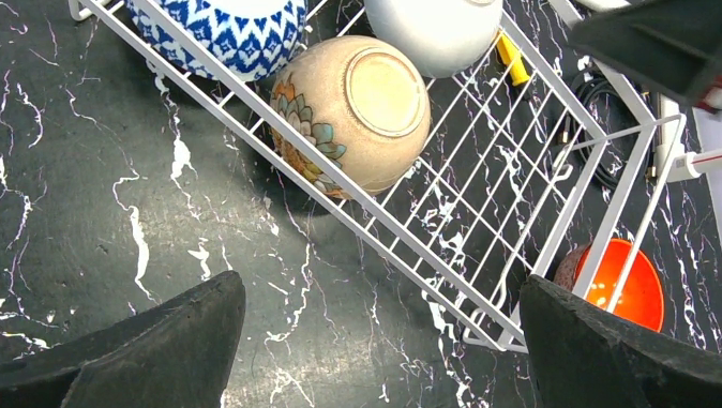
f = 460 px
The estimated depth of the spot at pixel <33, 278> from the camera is 11.4 in.
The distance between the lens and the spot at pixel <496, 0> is 13.9 in.
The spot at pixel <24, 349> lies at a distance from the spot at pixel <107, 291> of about 2.1 in.
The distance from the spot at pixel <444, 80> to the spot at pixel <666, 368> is 16.4 in.
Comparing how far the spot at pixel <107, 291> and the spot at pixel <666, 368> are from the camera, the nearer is the spot at pixel <666, 368>.
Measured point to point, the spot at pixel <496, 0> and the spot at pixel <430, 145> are 5.4 in apart.
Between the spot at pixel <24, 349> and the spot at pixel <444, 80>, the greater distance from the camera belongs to the spot at pixel <444, 80>.
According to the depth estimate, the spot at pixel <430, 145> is 17.2 in from the camera.
